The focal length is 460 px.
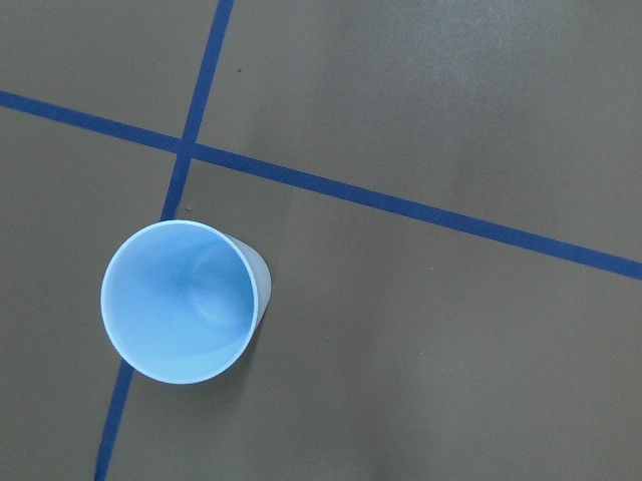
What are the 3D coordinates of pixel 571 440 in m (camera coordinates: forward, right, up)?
(0.286, 0.155, -0.125)

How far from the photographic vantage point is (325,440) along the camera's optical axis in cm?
29.9

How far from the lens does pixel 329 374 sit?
0.977ft

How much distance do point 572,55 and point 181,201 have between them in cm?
26.0

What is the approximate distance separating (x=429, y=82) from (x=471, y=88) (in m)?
0.026

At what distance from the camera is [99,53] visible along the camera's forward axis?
12.01 inches

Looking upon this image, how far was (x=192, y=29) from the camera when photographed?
29.9 cm

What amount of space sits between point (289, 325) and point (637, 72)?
0.861 ft

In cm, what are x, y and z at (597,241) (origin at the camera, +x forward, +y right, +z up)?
(28.1, 16.8, -0.1)

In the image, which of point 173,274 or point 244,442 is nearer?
point 173,274

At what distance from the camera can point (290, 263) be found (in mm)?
298

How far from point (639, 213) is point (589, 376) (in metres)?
0.104

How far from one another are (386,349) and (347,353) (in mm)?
25

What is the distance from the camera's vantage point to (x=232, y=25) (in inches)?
11.68

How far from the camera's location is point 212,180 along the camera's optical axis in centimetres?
30.1

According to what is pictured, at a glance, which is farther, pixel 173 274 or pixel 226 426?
pixel 226 426

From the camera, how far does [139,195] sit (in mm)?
306

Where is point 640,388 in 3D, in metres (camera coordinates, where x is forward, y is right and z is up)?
(0.281, 0.195, -0.091)

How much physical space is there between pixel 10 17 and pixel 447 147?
0.304 m

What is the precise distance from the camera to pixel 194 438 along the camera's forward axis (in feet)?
1.008
